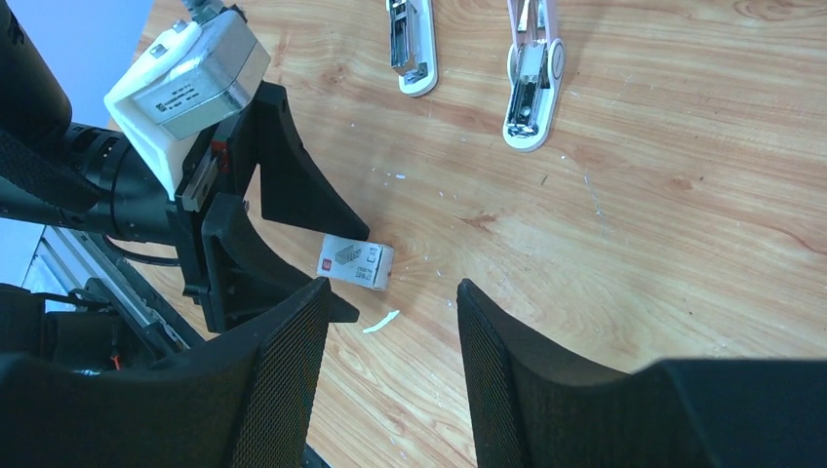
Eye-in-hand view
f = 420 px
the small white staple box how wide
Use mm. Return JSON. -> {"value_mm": 30}
